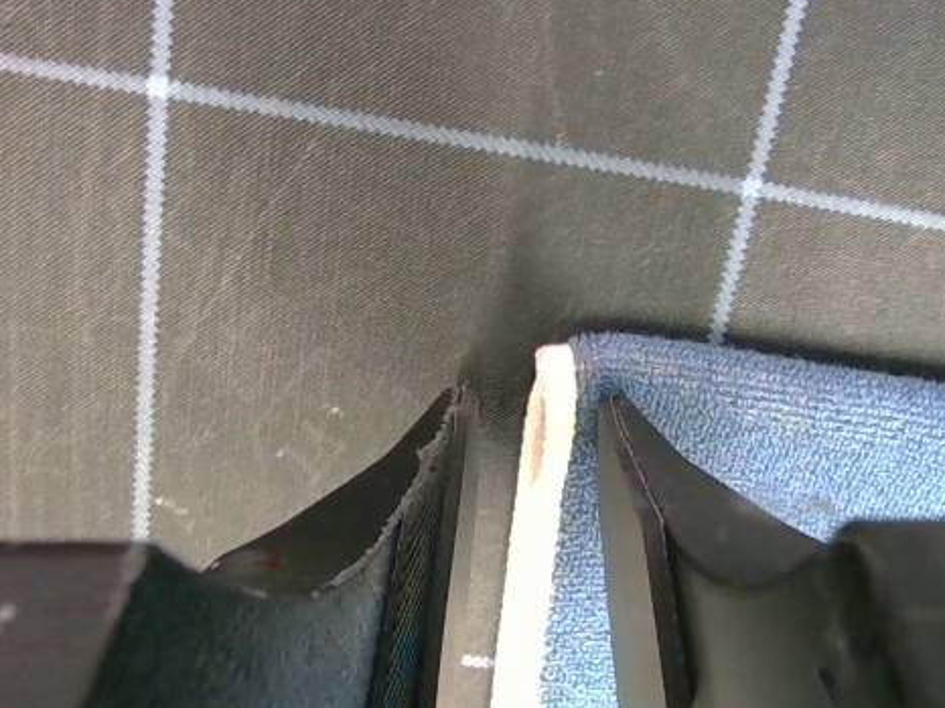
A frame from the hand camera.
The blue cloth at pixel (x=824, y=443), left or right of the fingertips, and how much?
5 centimetres to the right.
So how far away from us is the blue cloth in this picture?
About 15 centimetres.
